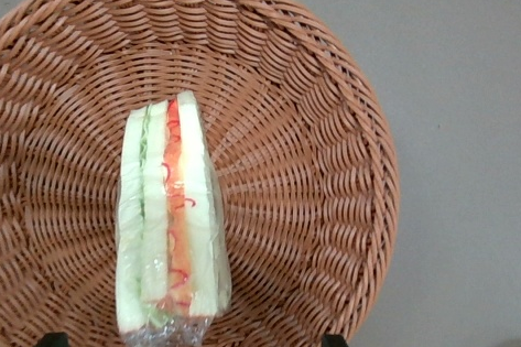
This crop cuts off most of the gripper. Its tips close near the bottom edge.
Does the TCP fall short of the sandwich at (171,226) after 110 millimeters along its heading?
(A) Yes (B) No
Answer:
B
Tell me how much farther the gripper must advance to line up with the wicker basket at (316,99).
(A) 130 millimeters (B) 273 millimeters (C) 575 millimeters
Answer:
A
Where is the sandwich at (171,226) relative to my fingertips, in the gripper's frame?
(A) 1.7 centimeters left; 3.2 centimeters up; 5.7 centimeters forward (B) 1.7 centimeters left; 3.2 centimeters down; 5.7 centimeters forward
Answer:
A
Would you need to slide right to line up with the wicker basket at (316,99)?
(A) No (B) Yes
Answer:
B
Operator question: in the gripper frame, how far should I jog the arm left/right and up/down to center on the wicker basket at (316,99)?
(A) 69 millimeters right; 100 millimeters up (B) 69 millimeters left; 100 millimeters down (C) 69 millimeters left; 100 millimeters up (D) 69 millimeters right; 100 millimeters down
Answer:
A
